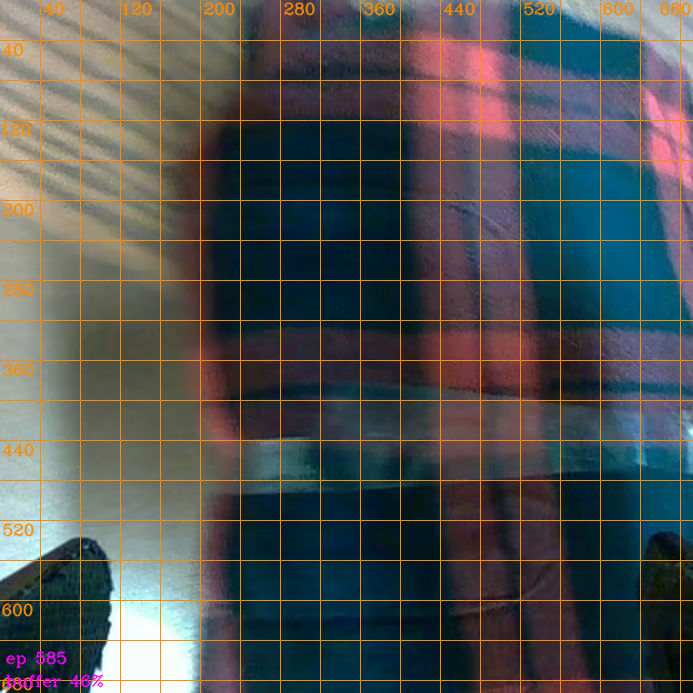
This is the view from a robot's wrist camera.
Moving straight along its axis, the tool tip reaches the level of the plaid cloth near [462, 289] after 73 mm.
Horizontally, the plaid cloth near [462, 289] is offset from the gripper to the right.
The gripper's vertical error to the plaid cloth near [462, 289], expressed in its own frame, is 18 mm up.
